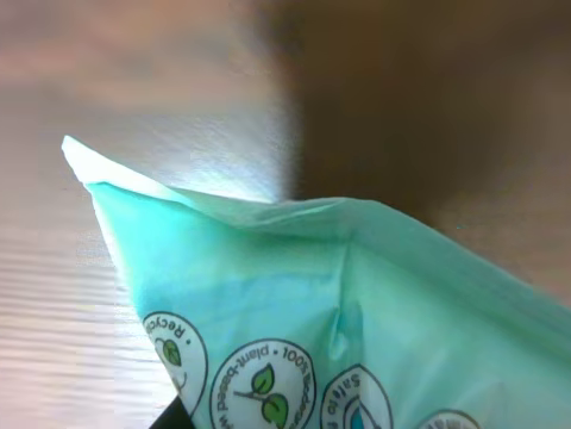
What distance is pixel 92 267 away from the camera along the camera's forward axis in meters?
0.138

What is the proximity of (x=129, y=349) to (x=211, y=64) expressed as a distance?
109 mm

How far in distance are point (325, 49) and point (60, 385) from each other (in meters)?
0.166

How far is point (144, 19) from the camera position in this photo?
0.105m

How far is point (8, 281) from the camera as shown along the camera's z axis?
147 millimetres

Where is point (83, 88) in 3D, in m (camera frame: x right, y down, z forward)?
(-0.059, -0.037, 0.115)

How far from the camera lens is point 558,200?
10.4cm

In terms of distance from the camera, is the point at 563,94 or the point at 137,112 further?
the point at 137,112

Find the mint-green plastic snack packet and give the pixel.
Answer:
(364,311)

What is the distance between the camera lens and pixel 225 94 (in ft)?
0.358

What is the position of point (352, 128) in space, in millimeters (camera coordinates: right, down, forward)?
(19, -24, 106)

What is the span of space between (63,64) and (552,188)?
14.3 centimetres

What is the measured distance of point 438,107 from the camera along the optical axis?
101 mm

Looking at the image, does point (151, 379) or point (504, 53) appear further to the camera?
point (151, 379)

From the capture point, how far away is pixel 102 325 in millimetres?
147

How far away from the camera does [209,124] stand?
0.113m

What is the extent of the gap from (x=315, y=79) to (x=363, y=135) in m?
0.020

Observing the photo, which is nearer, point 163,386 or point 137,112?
point 137,112
